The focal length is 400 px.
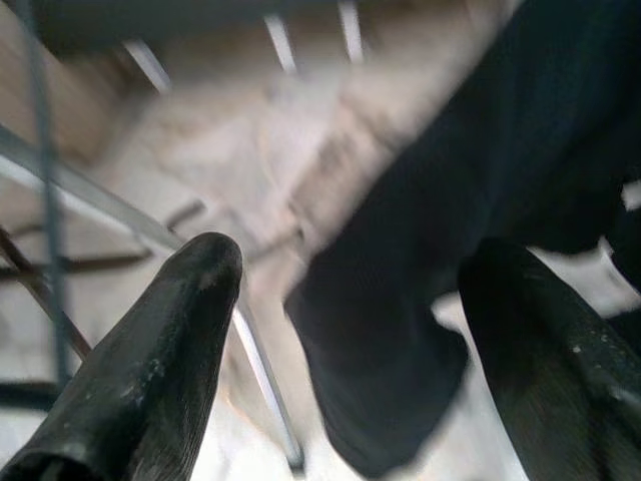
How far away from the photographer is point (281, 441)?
2.179ft

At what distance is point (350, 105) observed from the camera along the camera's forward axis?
3.152 feet

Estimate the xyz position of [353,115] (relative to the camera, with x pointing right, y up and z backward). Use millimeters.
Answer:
(74, 301, -946)

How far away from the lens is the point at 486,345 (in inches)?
3.43

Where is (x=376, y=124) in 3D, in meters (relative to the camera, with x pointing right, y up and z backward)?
(0.125, 0.272, -0.920)

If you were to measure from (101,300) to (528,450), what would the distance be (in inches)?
35.85

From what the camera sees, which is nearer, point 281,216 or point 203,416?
point 203,416

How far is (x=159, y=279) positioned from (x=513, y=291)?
2.68 inches

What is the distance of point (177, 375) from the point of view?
0.061 m

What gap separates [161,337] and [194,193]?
922 mm

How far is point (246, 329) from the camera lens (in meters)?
0.465

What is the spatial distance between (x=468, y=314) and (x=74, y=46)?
1.096m

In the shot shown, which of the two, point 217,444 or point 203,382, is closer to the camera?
point 203,382

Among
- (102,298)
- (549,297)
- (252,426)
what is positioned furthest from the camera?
(102,298)

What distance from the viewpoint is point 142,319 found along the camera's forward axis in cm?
6.4

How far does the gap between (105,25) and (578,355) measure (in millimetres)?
1063

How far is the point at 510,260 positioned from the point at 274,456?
67.9 cm

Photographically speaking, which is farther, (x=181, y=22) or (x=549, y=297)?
(x=181, y=22)

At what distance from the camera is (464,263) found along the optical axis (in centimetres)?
9.1

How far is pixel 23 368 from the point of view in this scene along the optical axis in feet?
2.697

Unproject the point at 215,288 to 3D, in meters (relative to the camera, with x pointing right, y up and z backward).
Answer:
(-0.021, -0.009, -0.081)

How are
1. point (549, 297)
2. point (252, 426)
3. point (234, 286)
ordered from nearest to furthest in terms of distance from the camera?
1. point (549, 297)
2. point (234, 286)
3. point (252, 426)

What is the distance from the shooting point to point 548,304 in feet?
0.227
